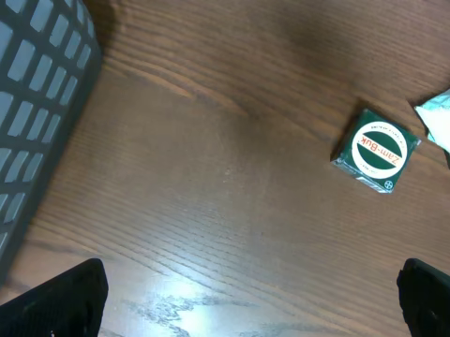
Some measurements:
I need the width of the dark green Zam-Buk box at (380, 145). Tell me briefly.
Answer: The estimated width of the dark green Zam-Buk box at (380, 145) is 6.4 cm.
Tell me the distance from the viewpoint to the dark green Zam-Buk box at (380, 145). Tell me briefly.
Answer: In camera coordinates, the dark green Zam-Buk box at (380, 145) has a depth of 29.8 cm.
